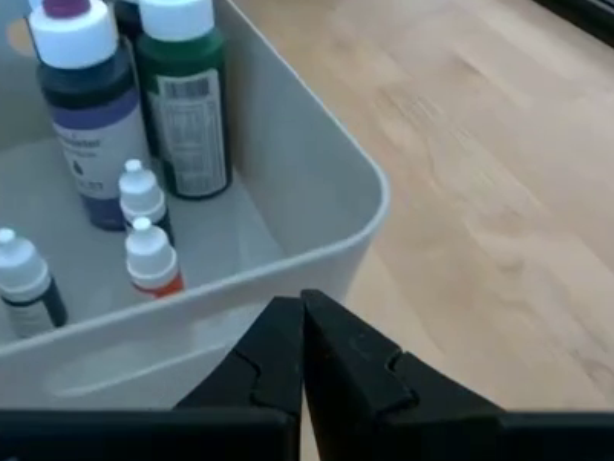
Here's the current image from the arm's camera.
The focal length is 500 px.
From where the camera stands, is the surface at (209, 0) or the surface at (391, 72) closer?
a) the surface at (391, 72)
b) the surface at (209, 0)
b)
Which is the far one, the surface at (84, 333) or the surface at (248, 242)?
a) the surface at (84, 333)
b) the surface at (248, 242)
b)
what is distance of the surface at (310, 123) to the camera
a) 38.6 centimeters
b) 25.7 centimeters
c) 17.1 centimeters
c)
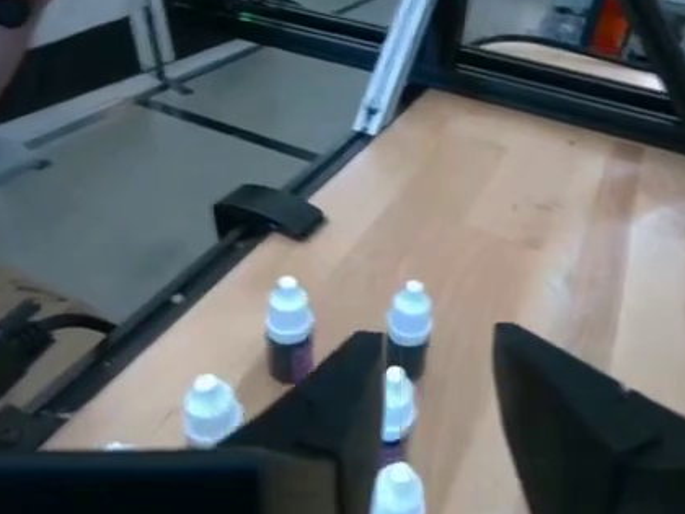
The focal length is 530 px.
From where the camera stands, is the surface at (23, 359) or the surface at (49, 18) closer?
a) the surface at (49, 18)
b) the surface at (23, 359)
b)
Which is the far one, the surface at (411, 377) or the surface at (194, 425)?
a) the surface at (194, 425)
b) the surface at (411, 377)
b)
what is distance of the surface at (680, 66) to the camera
a) 36.0 centimeters
b) 8.1 centimeters
c) 76.1 centimeters
d) 17.0 centimeters
a)
